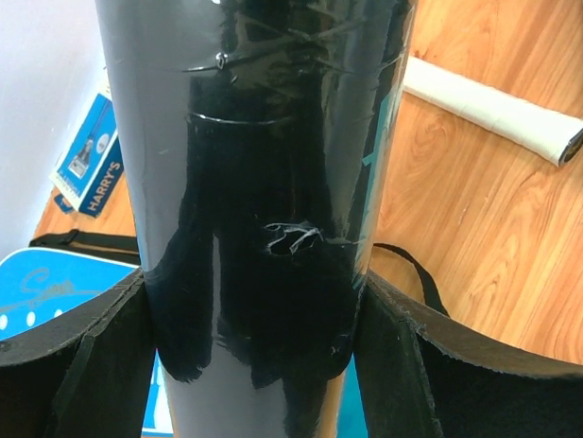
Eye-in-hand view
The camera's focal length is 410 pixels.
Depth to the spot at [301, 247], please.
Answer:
The camera is 9.3 cm from the spot at [301, 247].
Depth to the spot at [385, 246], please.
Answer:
The camera is 33.1 cm from the spot at [385, 246].
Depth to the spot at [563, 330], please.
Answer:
The camera is 26.5 cm from the spot at [563, 330].
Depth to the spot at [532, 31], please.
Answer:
The camera is 31.8 cm from the spot at [532, 31].
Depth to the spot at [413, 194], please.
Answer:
The camera is 33.4 cm from the spot at [413, 194].
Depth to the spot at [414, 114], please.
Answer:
The camera is 34.9 cm from the spot at [414, 114].
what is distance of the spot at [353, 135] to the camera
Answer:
Roughly 8.5 cm from the viewpoint.
